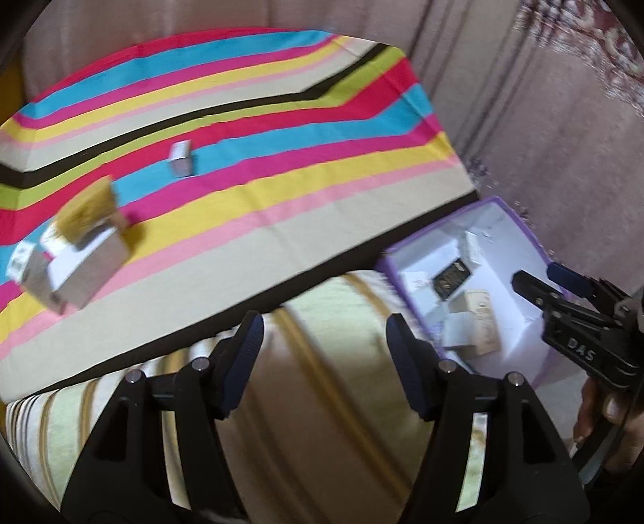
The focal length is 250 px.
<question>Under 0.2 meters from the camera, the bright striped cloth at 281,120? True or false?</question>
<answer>False</answer>
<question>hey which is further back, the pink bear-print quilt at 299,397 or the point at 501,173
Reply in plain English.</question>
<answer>There isn't a pink bear-print quilt in this view.</answer>
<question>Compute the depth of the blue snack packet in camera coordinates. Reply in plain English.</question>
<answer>No blue snack packet in view, so I can't say.</answer>
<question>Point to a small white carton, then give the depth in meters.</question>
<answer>182,159, 0.231 meters</answer>
